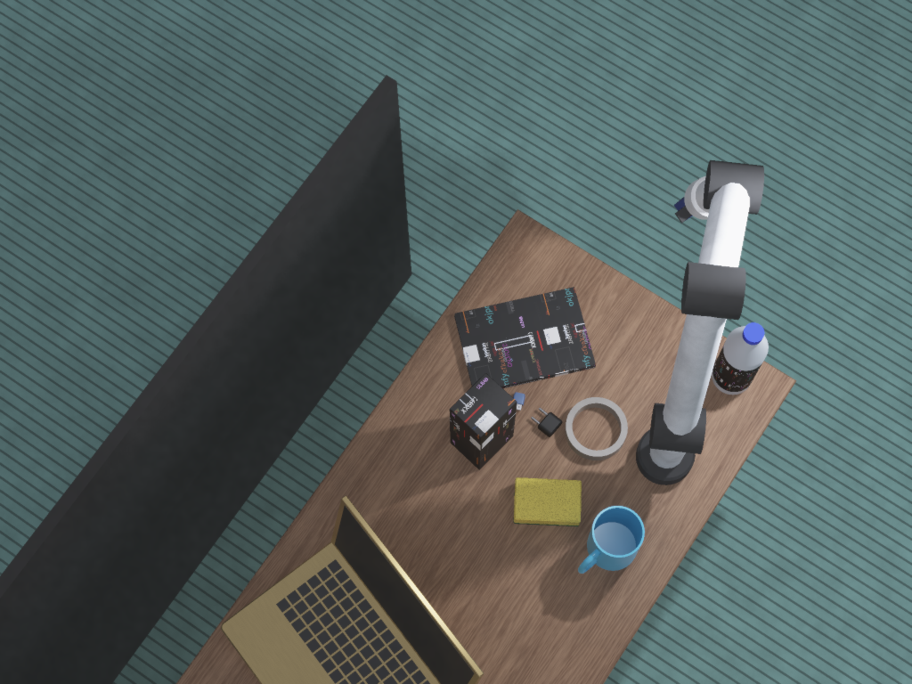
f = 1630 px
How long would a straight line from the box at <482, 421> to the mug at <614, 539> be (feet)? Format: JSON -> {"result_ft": 1.0}
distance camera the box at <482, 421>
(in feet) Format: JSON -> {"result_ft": 7.7}
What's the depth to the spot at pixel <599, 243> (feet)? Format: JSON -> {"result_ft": 11.0}
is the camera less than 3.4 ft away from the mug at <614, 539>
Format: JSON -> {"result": false}
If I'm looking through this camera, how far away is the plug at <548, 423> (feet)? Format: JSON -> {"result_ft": 8.3}
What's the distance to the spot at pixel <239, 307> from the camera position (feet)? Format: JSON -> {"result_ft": 8.2}
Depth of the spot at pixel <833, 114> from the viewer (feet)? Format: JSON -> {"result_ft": 11.3}
